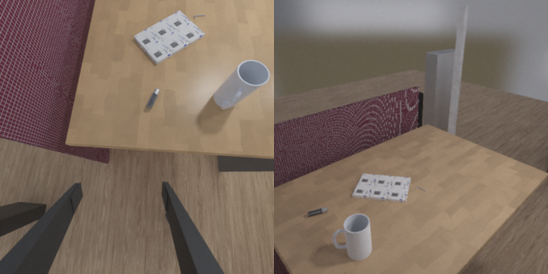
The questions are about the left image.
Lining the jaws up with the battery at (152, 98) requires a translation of 7 centimeters right and 6 centimeters up.
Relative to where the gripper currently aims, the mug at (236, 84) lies 26 centimeters right and 10 centimeters up.
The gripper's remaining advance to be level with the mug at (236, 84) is 25 centimeters.
